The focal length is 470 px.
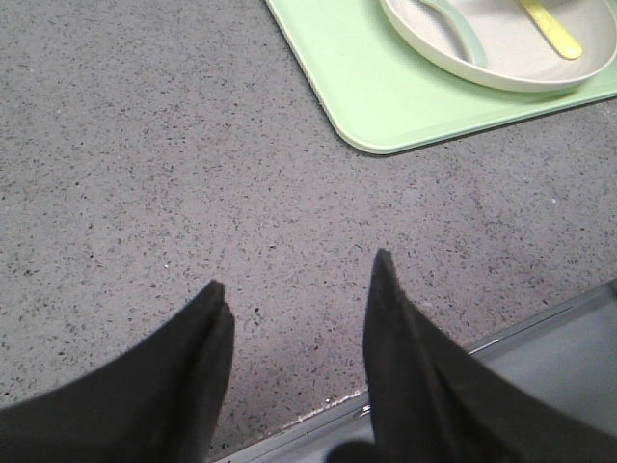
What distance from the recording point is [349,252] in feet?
0.98

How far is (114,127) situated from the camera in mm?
324

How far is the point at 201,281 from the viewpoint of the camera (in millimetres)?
276

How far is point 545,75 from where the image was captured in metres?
0.41

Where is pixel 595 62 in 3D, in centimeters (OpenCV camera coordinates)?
(24.5, -12.6, 40.8)

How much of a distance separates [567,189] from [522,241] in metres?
0.07

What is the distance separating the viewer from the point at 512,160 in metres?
0.36

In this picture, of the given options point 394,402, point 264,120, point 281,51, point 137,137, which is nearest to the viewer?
point 394,402

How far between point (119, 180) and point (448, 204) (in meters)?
0.22

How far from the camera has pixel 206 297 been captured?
107 mm

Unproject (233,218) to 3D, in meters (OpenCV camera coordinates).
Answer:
(-0.048, 0.005, 0.301)

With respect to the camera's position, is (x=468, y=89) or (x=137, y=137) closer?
(x=137, y=137)

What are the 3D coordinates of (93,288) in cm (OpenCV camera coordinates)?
(-11.9, 4.4, 26.4)

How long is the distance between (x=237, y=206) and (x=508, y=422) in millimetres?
252

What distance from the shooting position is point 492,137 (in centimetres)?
37.3

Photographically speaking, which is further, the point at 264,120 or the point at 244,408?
the point at 264,120

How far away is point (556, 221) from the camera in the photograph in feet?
1.11

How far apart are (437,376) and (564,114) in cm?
38.7

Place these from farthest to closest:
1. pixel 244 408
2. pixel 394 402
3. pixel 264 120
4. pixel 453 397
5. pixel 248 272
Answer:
pixel 264 120 → pixel 248 272 → pixel 244 408 → pixel 394 402 → pixel 453 397

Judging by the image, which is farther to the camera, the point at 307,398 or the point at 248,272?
the point at 248,272

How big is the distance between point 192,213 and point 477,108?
0.793 ft

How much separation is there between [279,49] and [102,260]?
22.0 centimetres

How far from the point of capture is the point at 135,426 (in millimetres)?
63
